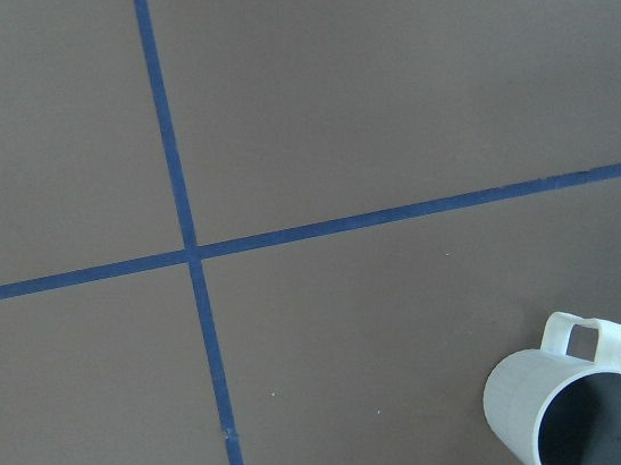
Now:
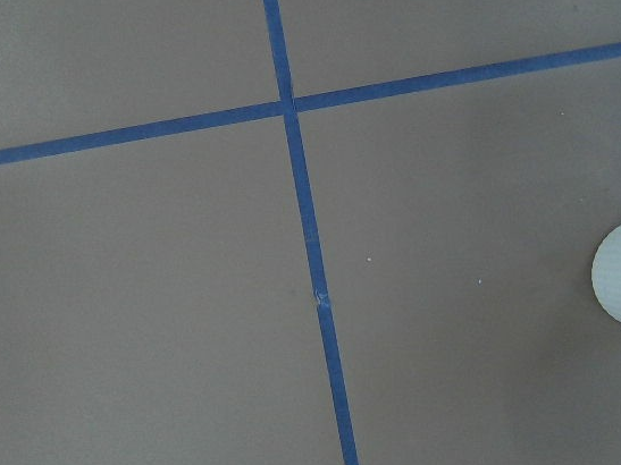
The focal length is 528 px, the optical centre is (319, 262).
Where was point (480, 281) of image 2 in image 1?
[378, 412]
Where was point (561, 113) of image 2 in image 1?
[446, 253]
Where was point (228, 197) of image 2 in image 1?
[138, 341]
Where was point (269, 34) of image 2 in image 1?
[173, 189]
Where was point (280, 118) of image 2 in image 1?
[185, 265]
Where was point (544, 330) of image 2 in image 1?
[441, 456]
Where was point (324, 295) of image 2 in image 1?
[231, 429]
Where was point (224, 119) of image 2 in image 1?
[132, 268]
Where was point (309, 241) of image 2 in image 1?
[215, 379]
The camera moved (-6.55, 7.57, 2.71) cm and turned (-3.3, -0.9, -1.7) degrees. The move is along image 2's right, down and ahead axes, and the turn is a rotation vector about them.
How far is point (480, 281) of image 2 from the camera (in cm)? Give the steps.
In image 1: (378, 412)
Lens distortion: small
Without the rotation = (378, 412) rotated by (3.3, 0.9, 1.7) degrees = (382, 382)
Parallax in y = 382 - 281 = 101 px
Pixels from centre = 382 - 262 = 120 px
Depth = (focal length * move down - pixels from centre * move ahead) / parallax = (528 * 7.57 - 120 * 2.71) / 101 = (3996.96 - 325.2) / 101 = 3671.76 / 101 = 36.4 cm
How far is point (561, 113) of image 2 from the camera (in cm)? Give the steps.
In image 1: (446, 253)
Lens distortion: small
Without the rotation = (446, 253) rotated by (3.3, 0.9, 1.7) degrees = (456, 226)
Parallax in y = 226 - 113 = 113 px
Pixels from centre = 226 - 262 = -36 px
Depth = (focal length * move down - pixels from centre * move ahead) / parallax = (528 * 7.57 - (-36) * 2.71) / 113 = (3996.96 - (-97.56)) / 113 = 4094.52 / 113 = 36.2 cm
